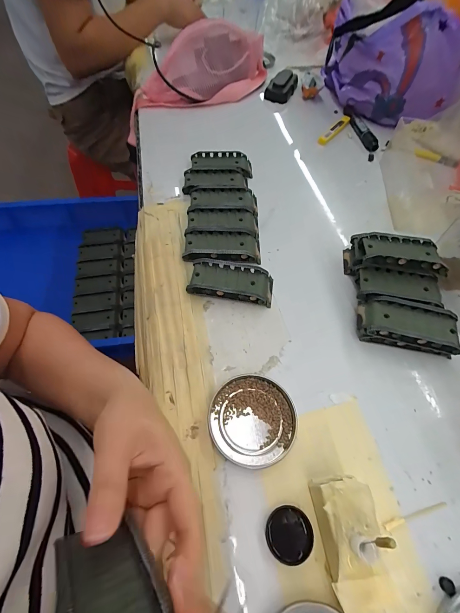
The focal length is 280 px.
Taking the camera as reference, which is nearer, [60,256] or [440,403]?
[440,403]

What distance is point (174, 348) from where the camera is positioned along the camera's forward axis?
0.958 feet

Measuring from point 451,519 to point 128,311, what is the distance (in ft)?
1.806

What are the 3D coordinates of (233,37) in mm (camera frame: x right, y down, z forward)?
(6, -534, 563)

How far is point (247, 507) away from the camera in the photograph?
230 mm

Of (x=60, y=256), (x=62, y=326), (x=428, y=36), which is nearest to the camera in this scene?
(x=62, y=326)

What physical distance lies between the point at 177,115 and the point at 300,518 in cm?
67.7

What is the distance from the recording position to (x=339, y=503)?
20.7cm

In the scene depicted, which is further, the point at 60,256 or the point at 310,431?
the point at 60,256

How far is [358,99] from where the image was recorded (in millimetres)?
547

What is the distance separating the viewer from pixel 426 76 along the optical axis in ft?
1.593

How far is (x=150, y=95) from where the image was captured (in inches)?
21.57

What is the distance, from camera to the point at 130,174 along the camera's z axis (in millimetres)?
911

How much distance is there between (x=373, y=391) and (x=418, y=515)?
10.2cm

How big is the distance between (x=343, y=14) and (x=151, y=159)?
0.468m

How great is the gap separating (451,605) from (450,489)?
0.252 ft

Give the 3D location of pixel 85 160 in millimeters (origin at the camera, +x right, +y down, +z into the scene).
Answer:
(-528, -532, 1035)

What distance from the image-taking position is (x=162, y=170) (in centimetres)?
71.2

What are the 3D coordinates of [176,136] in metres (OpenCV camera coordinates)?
(-0.119, -0.377, 0.628)

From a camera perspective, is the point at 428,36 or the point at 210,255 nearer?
the point at 210,255

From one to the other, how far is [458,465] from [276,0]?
1072mm

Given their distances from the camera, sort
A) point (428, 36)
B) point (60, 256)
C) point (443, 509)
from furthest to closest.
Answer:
point (60, 256)
point (428, 36)
point (443, 509)

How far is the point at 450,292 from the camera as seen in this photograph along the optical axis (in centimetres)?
35.1
